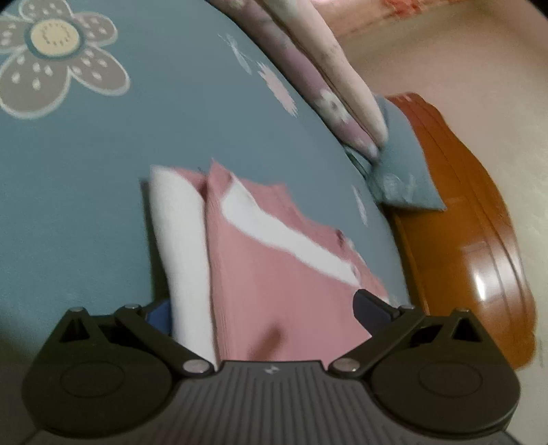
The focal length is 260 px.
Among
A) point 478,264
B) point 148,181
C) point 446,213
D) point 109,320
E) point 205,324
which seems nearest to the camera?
point 109,320

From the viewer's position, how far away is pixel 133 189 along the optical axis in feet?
0.466

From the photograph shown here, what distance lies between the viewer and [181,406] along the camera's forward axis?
0.046 metres

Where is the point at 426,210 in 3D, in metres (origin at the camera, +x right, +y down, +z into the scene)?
(0.738, -0.098, 1.051)

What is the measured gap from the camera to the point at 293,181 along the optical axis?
357 mm

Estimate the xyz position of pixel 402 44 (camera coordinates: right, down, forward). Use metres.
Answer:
(1.187, -1.692, 1.619)

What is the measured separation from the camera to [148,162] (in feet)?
0.520

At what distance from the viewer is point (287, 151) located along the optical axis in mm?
383

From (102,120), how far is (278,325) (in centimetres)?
19.1

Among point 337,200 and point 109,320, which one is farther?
point 337,200

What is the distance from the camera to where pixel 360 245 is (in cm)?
54.0

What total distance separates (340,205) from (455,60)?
200.9 centimetres

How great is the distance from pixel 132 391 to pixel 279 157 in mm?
338

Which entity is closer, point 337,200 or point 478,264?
point 337,200

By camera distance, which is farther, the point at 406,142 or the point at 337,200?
the point at 406,142

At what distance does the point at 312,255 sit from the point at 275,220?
0.064 metres

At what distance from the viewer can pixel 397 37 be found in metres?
1.625

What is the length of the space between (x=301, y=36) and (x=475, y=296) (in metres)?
1.169

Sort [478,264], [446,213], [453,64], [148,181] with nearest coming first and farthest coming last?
[148,181], [478,264], [446,213], [453,64]

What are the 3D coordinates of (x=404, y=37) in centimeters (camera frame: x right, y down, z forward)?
(123.5, -180.4, 160.7)

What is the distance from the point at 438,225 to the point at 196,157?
115.9 cm

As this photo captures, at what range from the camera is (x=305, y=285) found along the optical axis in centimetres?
23.6

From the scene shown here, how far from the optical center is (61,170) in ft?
0.333
